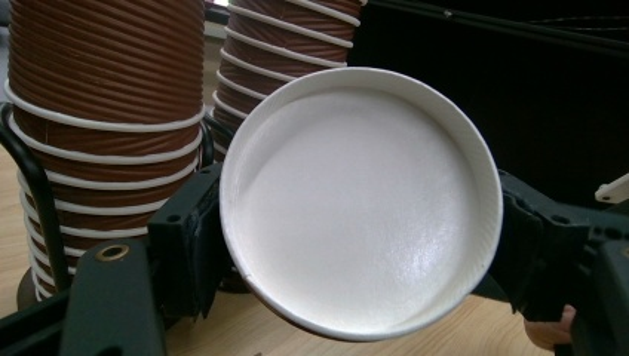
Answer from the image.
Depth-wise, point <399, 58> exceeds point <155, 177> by 105.0 cm.
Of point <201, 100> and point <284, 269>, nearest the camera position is point <284, 269>.
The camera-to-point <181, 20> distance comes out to 14.3 cm.
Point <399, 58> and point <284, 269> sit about 126.7 cm from each other.
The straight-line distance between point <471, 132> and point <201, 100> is 14.5 cm.
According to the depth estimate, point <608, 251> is 6.3 cm from the camera.
